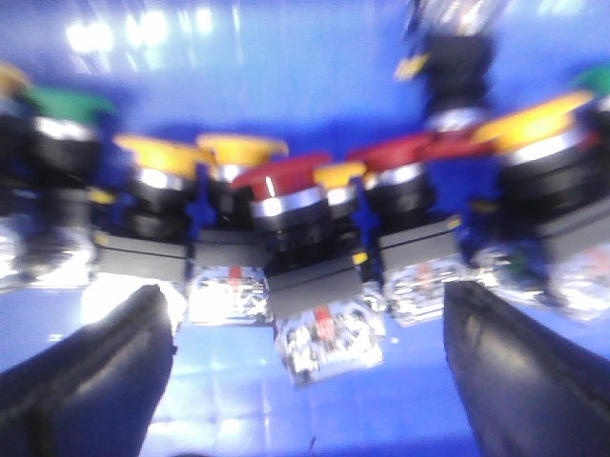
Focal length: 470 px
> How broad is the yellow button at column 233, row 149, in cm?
Looks like 1.2 cm.
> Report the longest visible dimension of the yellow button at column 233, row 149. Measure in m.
0.036 m or so.
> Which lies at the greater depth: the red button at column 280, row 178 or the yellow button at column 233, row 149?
My answer is the yellow button.
